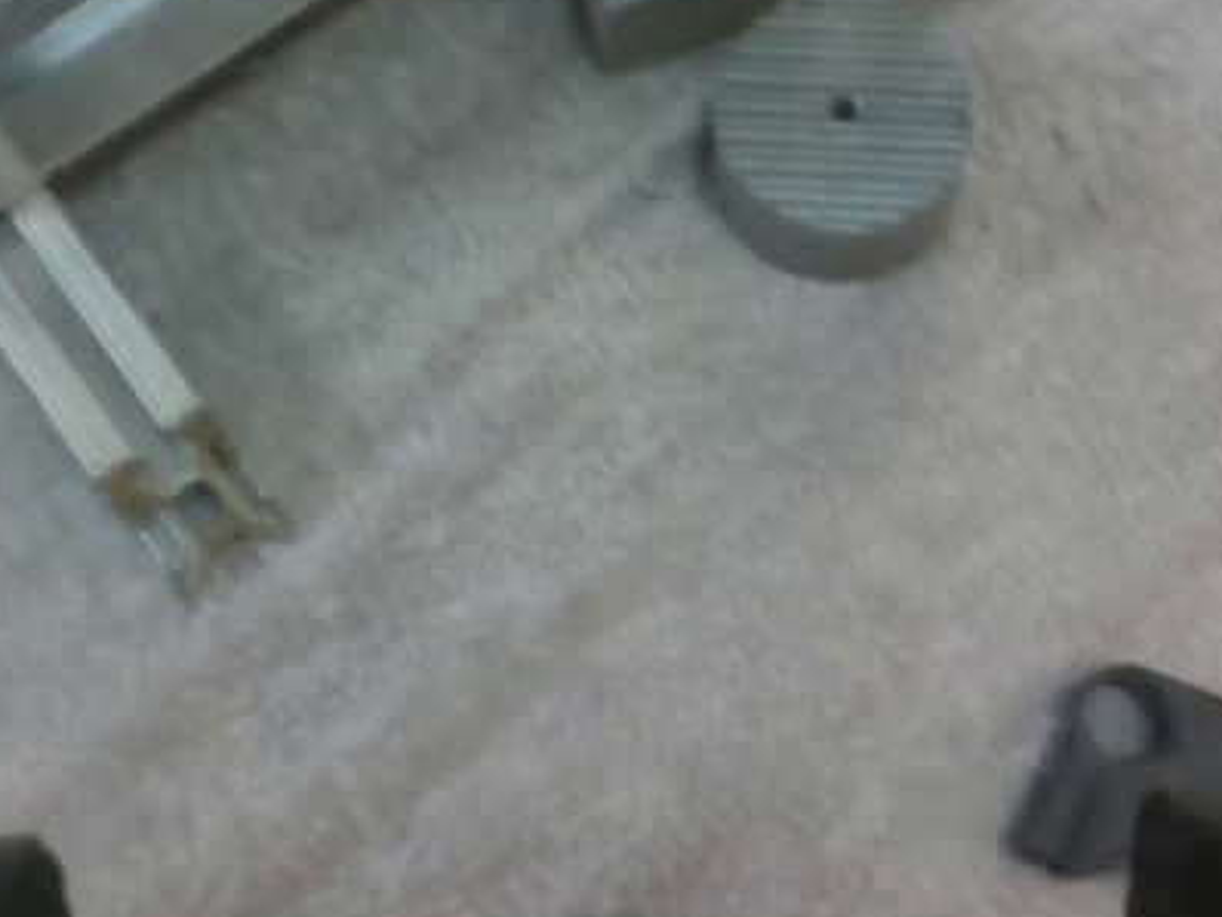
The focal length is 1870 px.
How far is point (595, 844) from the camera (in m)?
0.35
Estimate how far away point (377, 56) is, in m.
0.40
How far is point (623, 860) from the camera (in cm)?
34.5
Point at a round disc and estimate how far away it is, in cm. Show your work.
Location: (844, 140)
Edges: (703, 136), (974, 136)
Size in the image = 974 − 703 = 271 px
Actual size ≈ 5.1 cm
Distance from the camera = focal length × actual size ÷ size in the image = 1870 × 5.1 ÷ 271 = 35.2 cm
